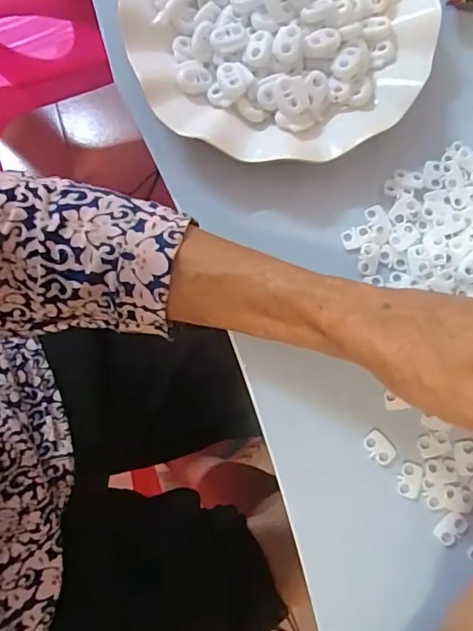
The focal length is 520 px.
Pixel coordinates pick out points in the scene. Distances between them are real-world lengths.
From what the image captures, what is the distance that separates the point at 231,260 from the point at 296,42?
138 mm

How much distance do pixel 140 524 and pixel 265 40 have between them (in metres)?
0.44

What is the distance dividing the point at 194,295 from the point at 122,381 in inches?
11.01

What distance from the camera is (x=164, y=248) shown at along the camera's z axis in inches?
10.37

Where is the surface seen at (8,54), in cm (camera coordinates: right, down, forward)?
(-25.7, -29.9, 61.7)

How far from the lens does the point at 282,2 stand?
30.6 centimetres

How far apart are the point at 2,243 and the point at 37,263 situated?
0.02 metres

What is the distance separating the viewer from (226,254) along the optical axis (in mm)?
265

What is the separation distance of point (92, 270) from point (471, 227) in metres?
0.22

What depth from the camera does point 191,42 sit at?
1.027 ft

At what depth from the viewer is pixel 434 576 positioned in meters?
0.27

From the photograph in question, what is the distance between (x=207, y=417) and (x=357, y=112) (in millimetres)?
353

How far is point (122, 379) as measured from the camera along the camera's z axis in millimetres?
518

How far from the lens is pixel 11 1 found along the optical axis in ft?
1.65

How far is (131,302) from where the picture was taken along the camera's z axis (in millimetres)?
275

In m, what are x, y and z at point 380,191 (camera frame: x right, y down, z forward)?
(0.089, -0.075, 0.308)

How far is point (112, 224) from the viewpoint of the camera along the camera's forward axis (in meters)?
0.27

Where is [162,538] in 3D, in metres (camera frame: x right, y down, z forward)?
(-0.068, 0.217, 0.510)
